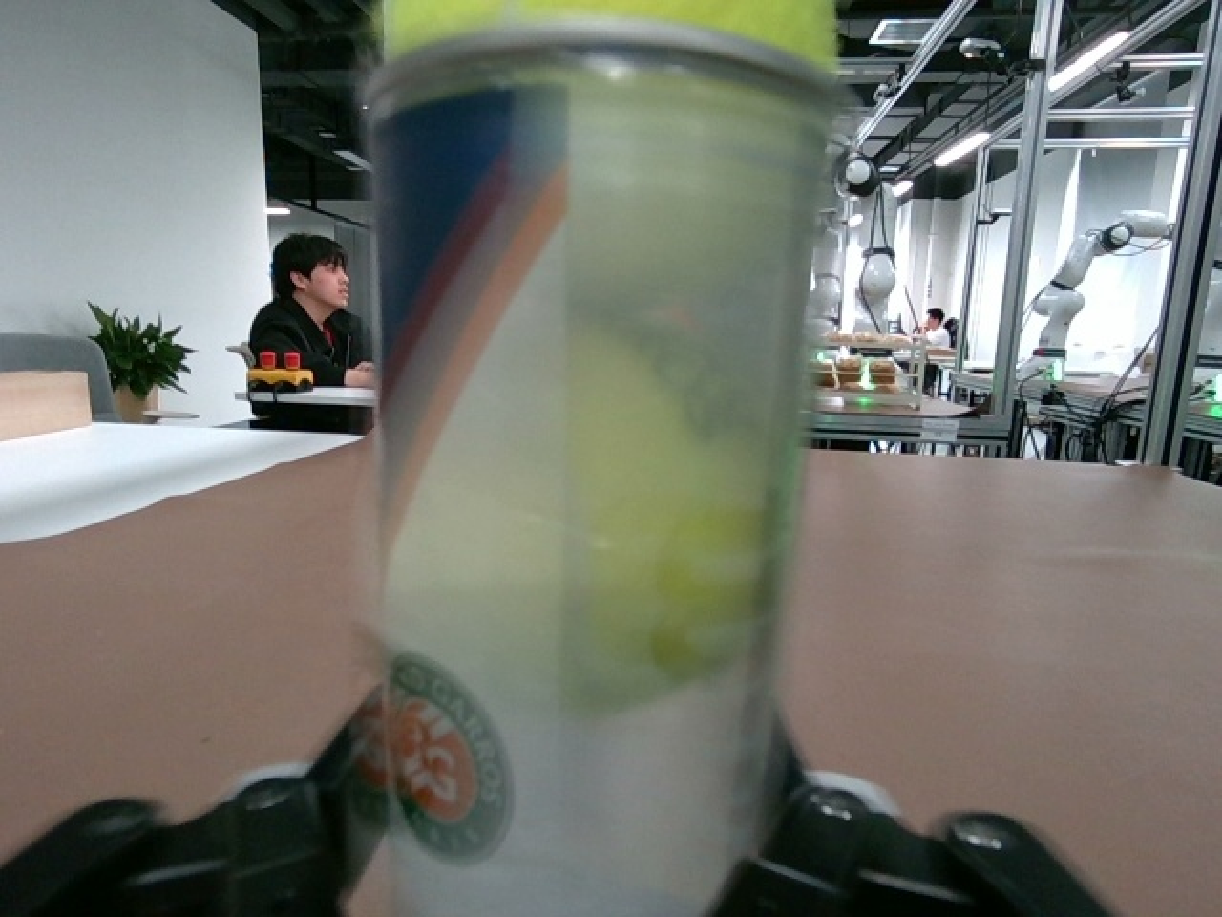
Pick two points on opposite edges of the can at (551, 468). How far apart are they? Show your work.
True size ≈ 5.5 cm
Endpoints: (382, 468), (799, 468)
Apparent size = 799 − 382 = 417 px
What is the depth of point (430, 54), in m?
0.081
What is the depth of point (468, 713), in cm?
9.3
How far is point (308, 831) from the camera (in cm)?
10.1
